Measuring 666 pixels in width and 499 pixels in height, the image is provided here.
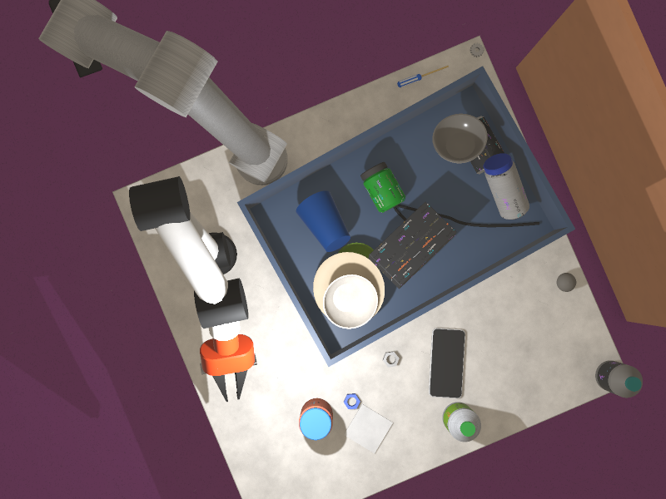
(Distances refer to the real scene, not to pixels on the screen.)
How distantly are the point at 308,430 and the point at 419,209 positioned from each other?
52.7 centimetres

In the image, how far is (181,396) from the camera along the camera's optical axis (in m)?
2.765

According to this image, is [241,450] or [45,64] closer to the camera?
[241,450]

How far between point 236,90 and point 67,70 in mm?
541

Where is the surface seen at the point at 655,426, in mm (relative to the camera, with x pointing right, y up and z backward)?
(1016, -557, -2759)

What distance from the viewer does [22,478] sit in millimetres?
2758

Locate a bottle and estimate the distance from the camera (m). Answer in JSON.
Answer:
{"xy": [618, 378], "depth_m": 1.844}

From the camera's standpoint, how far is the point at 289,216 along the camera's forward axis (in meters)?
1.978

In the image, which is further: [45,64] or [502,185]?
[45,64]

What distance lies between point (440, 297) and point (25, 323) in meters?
1.511

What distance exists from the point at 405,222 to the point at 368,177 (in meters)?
0.133

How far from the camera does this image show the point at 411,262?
186.5 centimetres

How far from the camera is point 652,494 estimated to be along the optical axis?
2753 millimetres

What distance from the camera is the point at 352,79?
279.5 centimetres

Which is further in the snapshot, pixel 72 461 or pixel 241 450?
pixel 72 461

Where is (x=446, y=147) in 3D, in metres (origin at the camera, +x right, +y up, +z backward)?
(0.248, 0.222, -1.909)

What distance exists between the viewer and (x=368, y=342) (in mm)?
1852

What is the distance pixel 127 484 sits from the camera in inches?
108.54
